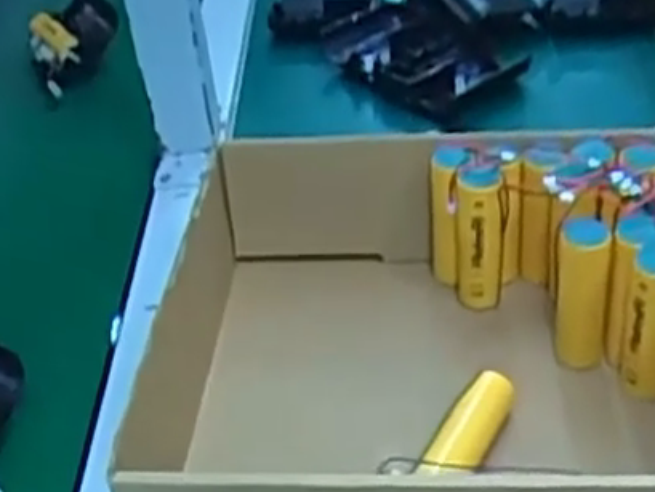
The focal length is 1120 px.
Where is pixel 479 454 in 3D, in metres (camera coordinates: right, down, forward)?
(0.064, 0.087, 0.462)

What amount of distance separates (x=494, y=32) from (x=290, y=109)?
154 mm

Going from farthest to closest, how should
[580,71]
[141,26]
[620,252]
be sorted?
[580,71]
[141,26]
[620,252]

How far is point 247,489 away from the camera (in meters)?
0.393

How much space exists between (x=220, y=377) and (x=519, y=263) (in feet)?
0.548

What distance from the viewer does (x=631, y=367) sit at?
50.2cm

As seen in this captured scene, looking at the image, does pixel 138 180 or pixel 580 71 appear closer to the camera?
pixel 138 180

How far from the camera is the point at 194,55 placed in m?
0.688

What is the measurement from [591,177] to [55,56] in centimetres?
49.0

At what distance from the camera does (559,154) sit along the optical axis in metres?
0.548

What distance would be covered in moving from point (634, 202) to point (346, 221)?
0.516ft

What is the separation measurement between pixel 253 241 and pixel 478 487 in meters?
0.265

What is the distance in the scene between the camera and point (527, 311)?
0.579 metres

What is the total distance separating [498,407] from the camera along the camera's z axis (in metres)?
0.485

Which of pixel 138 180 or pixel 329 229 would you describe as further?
pixel 138 180

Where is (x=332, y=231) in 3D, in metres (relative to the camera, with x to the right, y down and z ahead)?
(0.003, -0.008, 0.609)

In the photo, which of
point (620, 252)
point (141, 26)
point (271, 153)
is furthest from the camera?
point (141, 26)

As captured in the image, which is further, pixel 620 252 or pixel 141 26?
pixel 141 26

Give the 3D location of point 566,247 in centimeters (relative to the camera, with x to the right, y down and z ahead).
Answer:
(10.6, 0.1, 50.0)

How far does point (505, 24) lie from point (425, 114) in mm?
110

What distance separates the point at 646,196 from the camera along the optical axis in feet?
1.692

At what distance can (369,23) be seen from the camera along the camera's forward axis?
33.07 inches

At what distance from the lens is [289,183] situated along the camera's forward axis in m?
0.592
